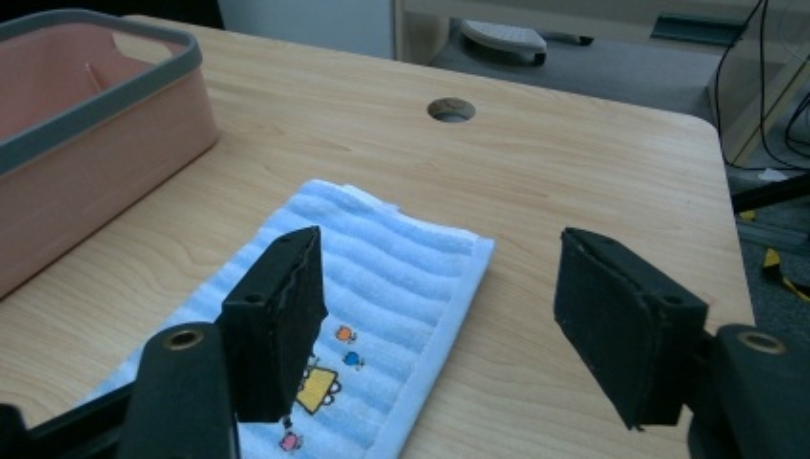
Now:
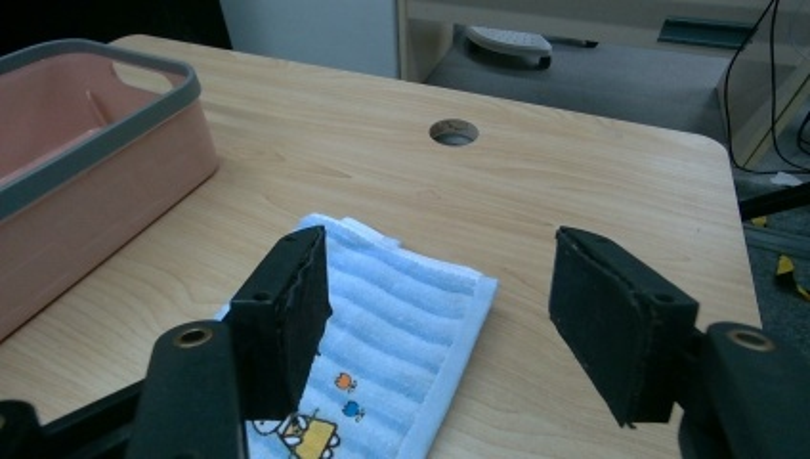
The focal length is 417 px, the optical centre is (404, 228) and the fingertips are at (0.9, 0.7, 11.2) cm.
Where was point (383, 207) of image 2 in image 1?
[381, 177]
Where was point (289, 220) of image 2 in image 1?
[289, 189]
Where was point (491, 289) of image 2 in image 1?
[489, 249]
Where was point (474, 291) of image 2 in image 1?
[472, 251]
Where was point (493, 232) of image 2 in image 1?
[490, 201]
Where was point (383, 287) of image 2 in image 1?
[382, 248]
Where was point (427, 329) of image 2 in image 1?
[426, 287]
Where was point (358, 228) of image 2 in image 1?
[357, 193]
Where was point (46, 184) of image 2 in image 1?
[49, 140]
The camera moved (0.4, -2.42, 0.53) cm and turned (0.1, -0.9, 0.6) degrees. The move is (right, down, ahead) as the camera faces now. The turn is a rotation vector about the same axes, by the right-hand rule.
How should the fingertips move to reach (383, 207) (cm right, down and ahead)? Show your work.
Same point in image 1: (381, 177)
Lens distortion: small
Corrected for the turn = (381, 177) rotated by (-0.1, 0.9, -0.6) degrees = (387, 178)
Shift in y = 178 - 207 = -29 px
Pixels from centre = 178 - 228 = -50 px
Depth = (focal length * move down - pixels from centre * move ahead) / shift = (417 * (-2.42) - (-50) * 0.53) / (-29) = (-1009.14 - (-26.5)) / (-29) = -982.64 / (-29) = 33.9 cm
Right of the camera = (x - centre x) * depth / focal length = (383 - 404) * 33.9 / 417 = -1.7 cm
Down from the camera = (y - centre y) * depth / focal length = (207 - 228) * 33.9 / 417 = -1.7 cm
Offset = (right, down, depth) - fingertips = (-1.7, -1.7, 33.9) - (0.9, 0.7, 11.2) = (-2.6, -2.4, 22.7) cm
If I closed now, would that point be between the fingertips? no
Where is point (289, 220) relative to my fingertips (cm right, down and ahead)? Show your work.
Same point in image 1: (289, 189)
Lens distortion: small
Corrected for the turn = (289, 189) rotated by (-0.1, 0.9, -0.6) degrees = (296, 191)
Shift in y = 191 - 220 = -29 px
Pixels from centre = 191 - 228 = -37 px
Depth = (focal length * move down - pixels from centre * move ahead) / shift = (417 * (-2.42) - (-37) * 0.53) / (-29) = (-1009.14 - (-19.61)) / (-29) = -989.53 / (-29) = 34.1 cm
Right of the camera = (x - centre x) * depth / focal length = (289 - 404) * 34.1 / 417 = -9.4 cm
Down from the camera = (y - centre y) * depth / focal length = (220 - 228) * 34.1 / 417 = -0.7 cm
Offset = (right, down, depth) - fingertips = (-9.4, -0.7, 34.1) - (0.9, 0.7, 11.2) = (-10.3, -1.4, 22.9) cm
If I closed now, would that point be between the fingertips? no
